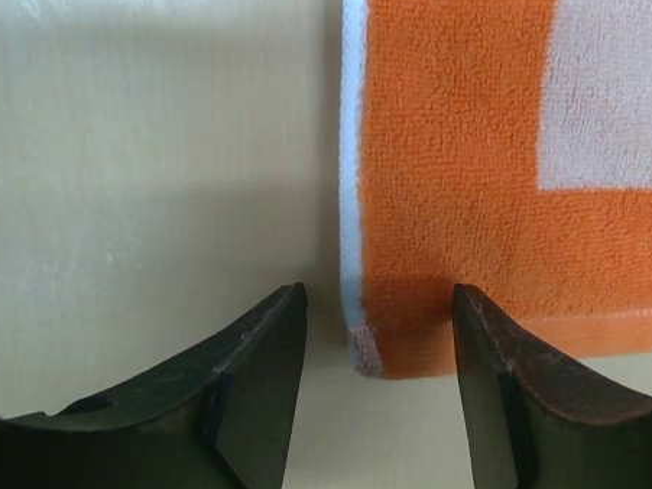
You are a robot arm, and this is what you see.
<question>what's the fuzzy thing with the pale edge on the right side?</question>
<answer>it's an orange towel or cloth with a whitish patch on it.</answer>
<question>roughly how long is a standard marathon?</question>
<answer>about 42 kilometers</answer>
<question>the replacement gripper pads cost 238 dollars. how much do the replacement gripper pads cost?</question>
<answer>they cost 238 dollars.</answer>
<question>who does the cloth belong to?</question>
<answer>i can't tell who owns it from the photo.</answer>
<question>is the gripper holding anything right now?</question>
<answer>it doesn't look like it's gripping anything, its dark fingers are open near the corner of the cloth.</answer>
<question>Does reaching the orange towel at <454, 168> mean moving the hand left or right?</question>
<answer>right</answer>
